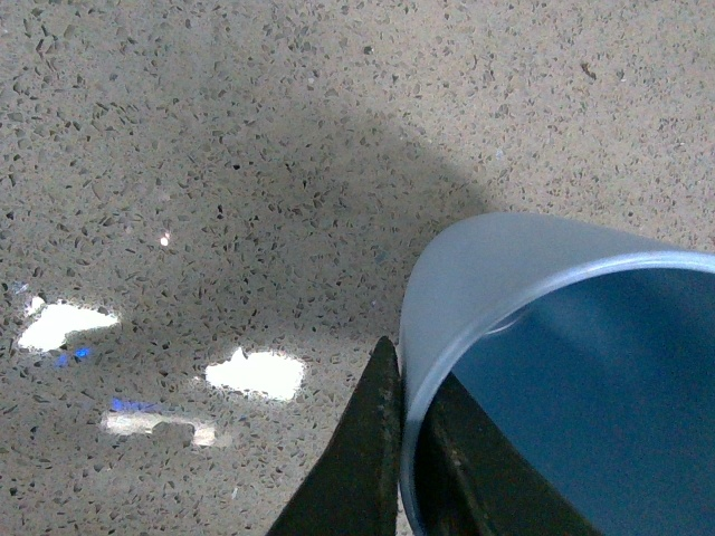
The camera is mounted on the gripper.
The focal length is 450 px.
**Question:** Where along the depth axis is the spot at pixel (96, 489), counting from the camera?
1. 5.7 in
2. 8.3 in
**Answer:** 1

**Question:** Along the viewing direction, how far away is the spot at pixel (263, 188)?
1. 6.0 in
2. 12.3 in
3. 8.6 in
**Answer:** 1

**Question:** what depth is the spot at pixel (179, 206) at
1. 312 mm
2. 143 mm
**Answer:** 2

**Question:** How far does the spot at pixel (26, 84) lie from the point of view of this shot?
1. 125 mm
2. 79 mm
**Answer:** 1

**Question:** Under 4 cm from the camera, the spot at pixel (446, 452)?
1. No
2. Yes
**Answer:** 1

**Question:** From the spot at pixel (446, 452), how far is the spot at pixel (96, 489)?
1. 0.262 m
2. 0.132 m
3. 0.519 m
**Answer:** 2

